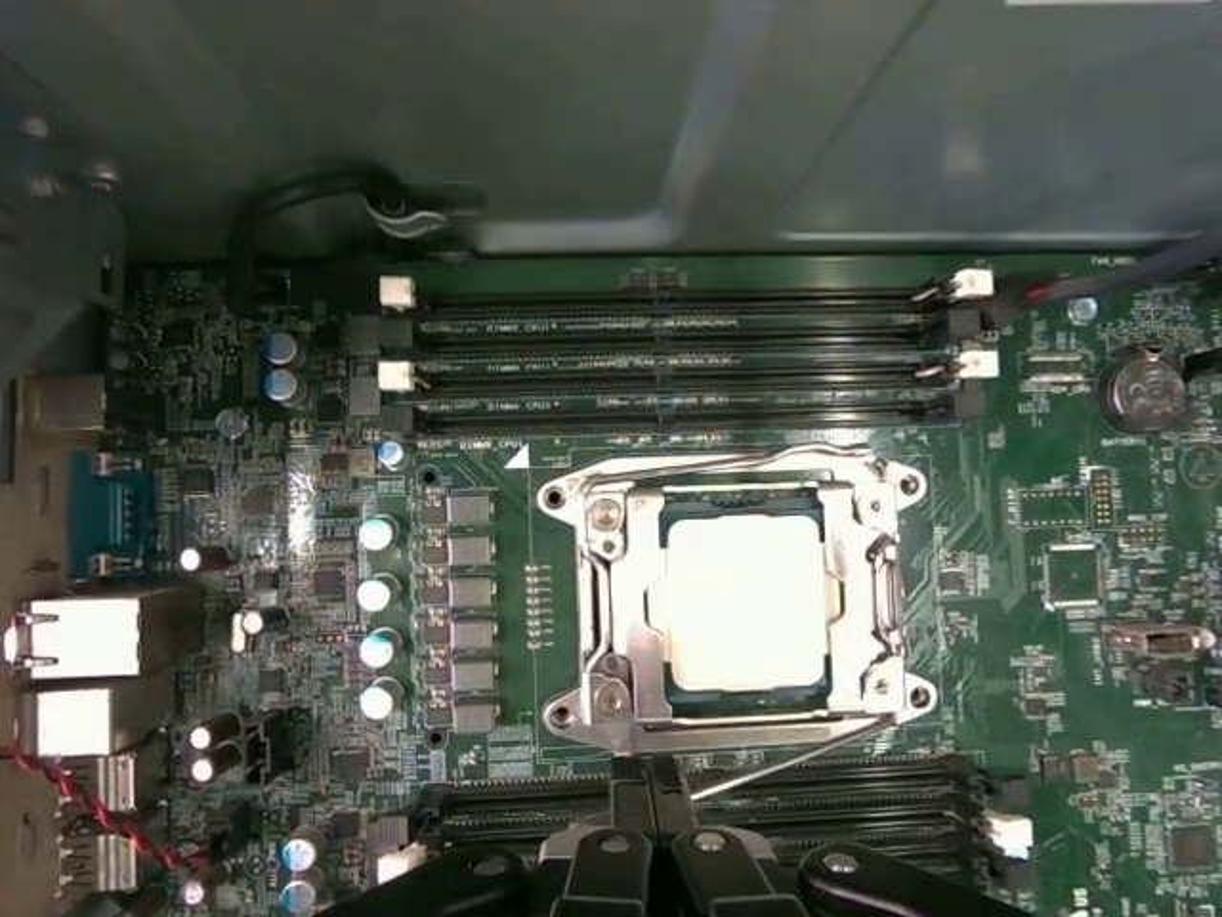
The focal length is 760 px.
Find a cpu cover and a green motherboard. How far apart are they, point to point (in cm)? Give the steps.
Cpu cover: pixel (877, 591), depth: about 19.3 cm
Green motherboard: pixel (191, 381), depth: about 19.1 cm
Gap in the image plane: about 18.3 cm
Depth gap = 19.3 - 19.1 = 0.2 cm
Straight-line distance = sqrt(gap in the image plane^2 + depth gap^2) = sqrt(18.3^2 + 0.2^2) = 18.3 cm
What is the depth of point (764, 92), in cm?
12.7
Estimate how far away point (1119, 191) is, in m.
0.172
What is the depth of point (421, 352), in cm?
18.3
